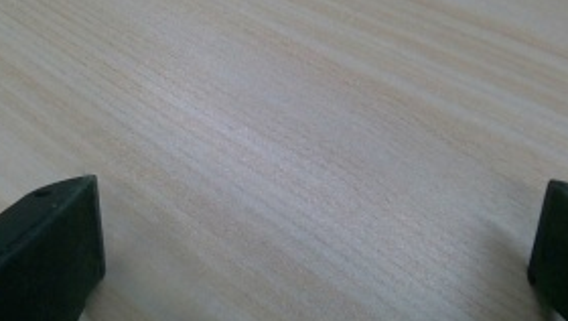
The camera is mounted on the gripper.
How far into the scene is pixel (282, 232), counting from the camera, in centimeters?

Roughly 10.4 centimeters.

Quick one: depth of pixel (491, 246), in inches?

Roughly 4.1 inches.

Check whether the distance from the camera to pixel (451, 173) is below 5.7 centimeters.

no

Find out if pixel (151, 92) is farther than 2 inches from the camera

yes

